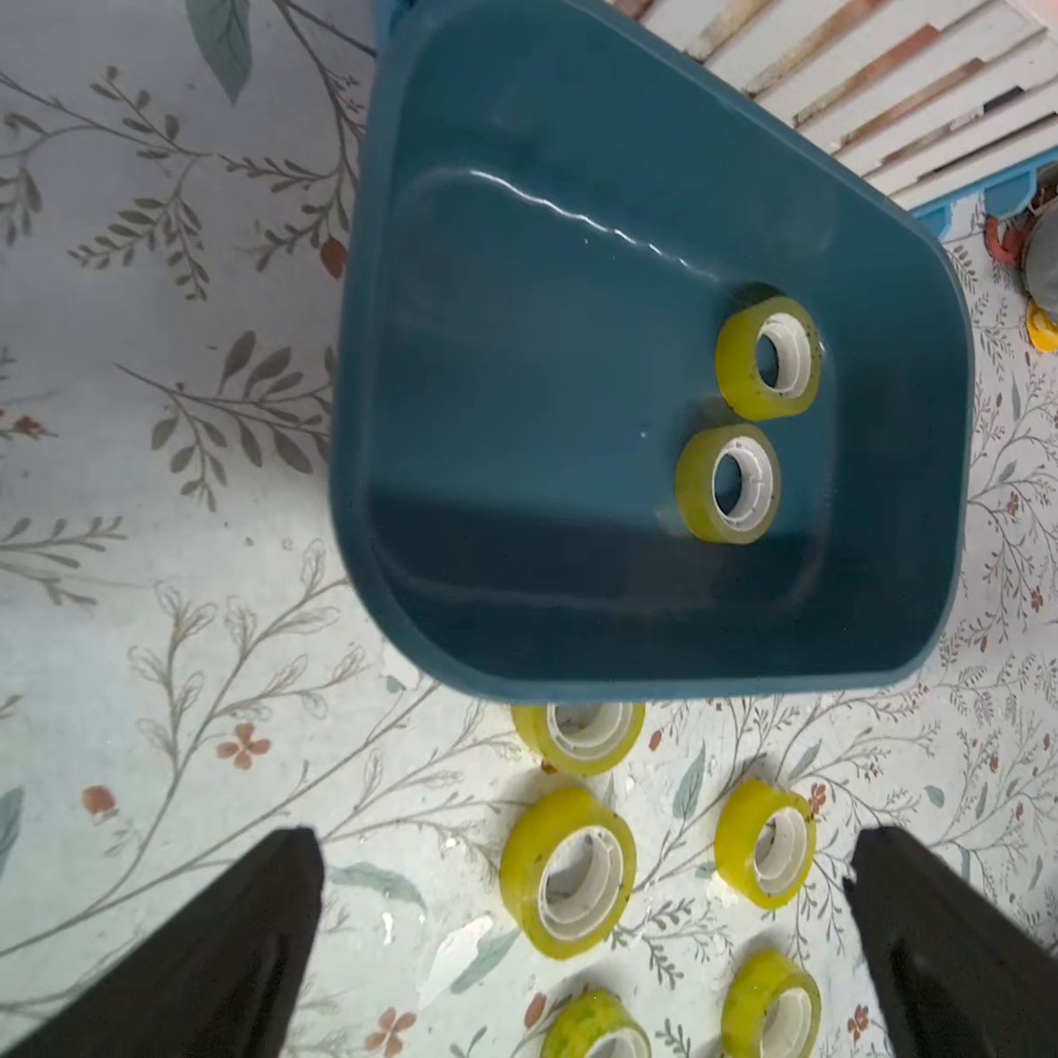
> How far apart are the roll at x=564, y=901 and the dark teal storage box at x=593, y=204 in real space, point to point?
approx. 241 millimetres
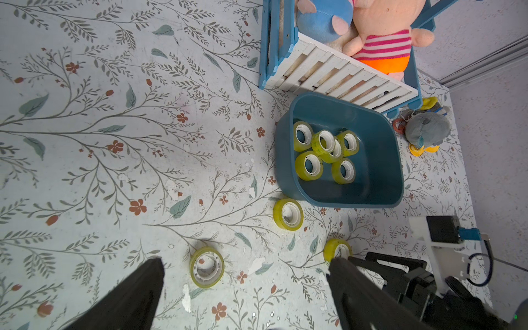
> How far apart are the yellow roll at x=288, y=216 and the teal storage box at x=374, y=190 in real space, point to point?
approx. 210 millimetres
